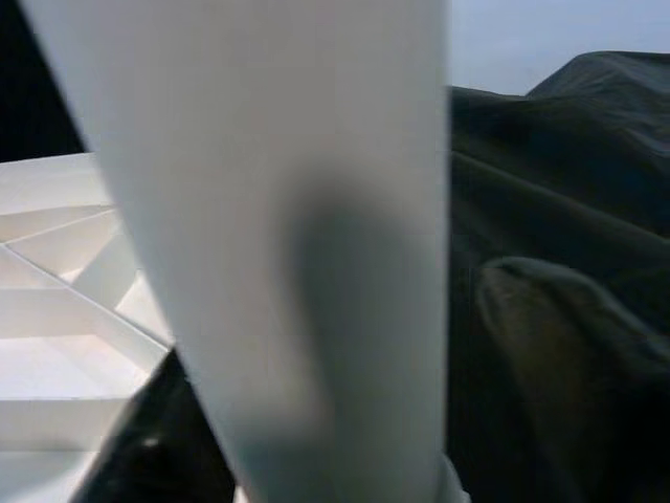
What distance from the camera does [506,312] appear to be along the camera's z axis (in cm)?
8.7

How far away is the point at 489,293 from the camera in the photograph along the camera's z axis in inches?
3.76

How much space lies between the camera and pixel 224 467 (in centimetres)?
6.4

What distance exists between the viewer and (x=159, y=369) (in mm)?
72

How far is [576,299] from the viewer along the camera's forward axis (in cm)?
7.2

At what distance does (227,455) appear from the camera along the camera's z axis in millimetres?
67

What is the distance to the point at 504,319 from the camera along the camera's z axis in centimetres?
8.8

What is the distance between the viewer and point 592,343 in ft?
0.22

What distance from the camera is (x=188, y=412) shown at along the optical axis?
0.196 feet
